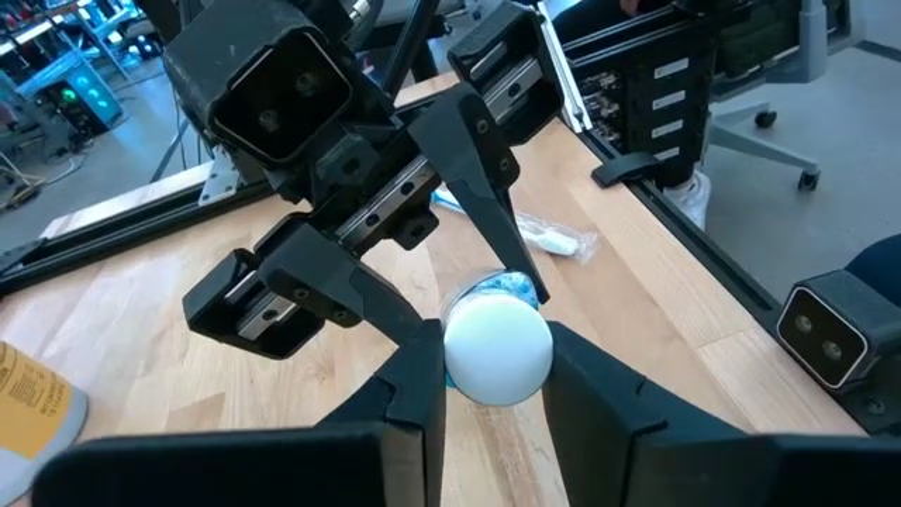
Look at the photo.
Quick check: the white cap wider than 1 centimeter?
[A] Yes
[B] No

[A]

